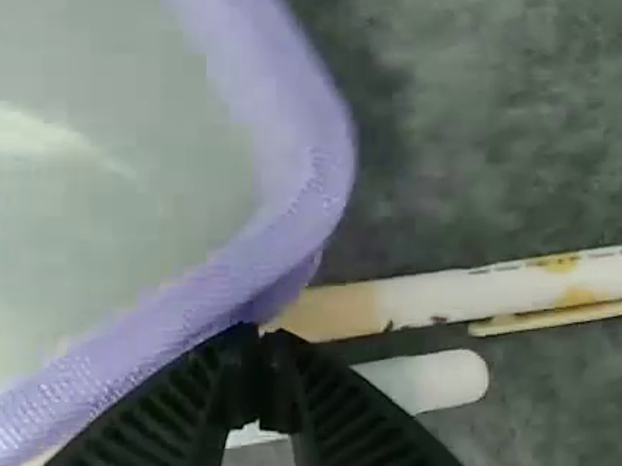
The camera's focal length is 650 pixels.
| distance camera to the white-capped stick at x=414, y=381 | 14.0 centimeters |
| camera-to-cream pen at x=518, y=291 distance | 13.7 centimeters |
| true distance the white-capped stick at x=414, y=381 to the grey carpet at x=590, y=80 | 7.6 centimeters |
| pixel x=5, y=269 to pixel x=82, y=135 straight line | 3.5 centimeters |
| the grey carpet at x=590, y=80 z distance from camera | 14.4 centimeters |
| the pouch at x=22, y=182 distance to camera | 14.9 centimeters |
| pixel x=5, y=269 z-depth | 14.8 centimeters |
